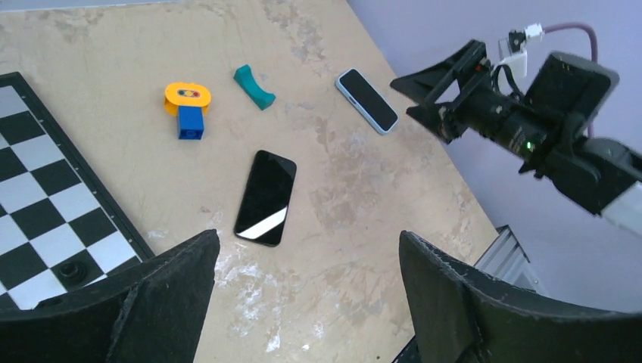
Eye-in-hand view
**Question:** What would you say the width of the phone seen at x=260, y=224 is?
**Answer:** 69 millimetres

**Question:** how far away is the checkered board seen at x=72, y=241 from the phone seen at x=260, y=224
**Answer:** 221 millimetres

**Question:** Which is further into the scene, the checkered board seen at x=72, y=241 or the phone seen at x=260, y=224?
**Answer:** The phone

